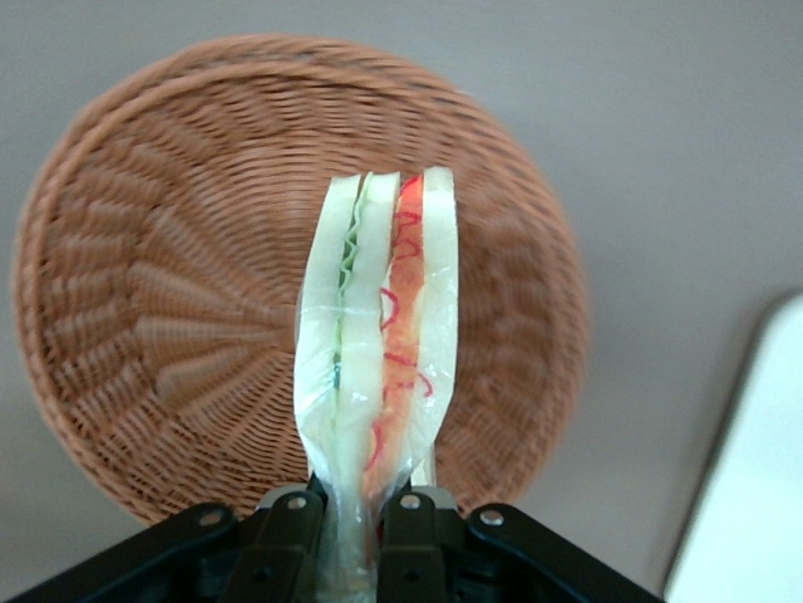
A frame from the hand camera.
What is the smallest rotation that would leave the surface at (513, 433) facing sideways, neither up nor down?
29 degrees
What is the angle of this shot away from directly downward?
15 degrees
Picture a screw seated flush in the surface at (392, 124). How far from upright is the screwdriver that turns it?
64 degrees
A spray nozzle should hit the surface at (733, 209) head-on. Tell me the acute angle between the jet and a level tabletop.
90 degrees
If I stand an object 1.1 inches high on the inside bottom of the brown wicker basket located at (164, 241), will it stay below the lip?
yep
